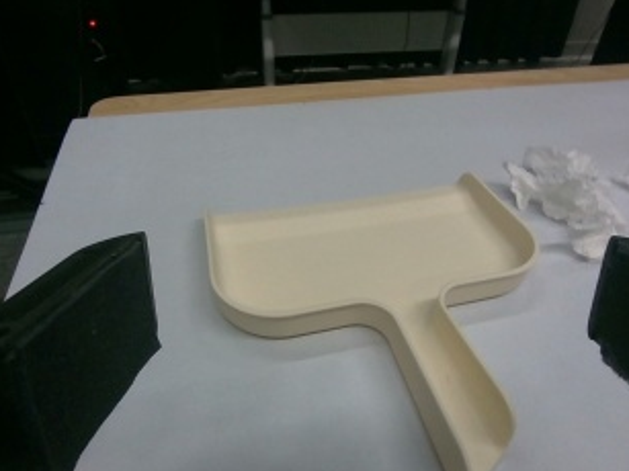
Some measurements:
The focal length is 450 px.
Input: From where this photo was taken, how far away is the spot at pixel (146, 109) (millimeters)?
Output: About 449 millimeters from the camera.
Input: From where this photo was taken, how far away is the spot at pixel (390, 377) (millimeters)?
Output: About 195 millimeters from the camera.
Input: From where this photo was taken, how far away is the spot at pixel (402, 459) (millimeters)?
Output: About 167 millimeters from the camera.
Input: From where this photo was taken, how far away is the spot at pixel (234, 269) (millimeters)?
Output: About 244 millimeters from the camera.
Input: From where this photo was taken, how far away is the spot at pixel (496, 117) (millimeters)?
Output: About 403 millimeters from the camera.
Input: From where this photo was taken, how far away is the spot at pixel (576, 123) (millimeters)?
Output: About 400 millimeters from the camera.
